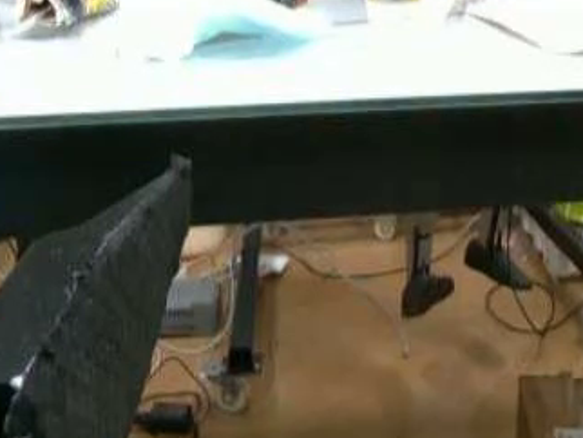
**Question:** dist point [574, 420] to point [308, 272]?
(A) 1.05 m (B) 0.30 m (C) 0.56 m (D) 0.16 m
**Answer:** A

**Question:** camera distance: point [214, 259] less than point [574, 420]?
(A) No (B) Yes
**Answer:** A

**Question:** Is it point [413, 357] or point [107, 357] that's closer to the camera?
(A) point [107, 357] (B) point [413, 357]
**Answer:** A

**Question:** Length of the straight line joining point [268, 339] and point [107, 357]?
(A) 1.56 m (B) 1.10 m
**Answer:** A

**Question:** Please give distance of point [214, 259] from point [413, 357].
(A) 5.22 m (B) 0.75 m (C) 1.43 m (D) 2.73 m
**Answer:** B

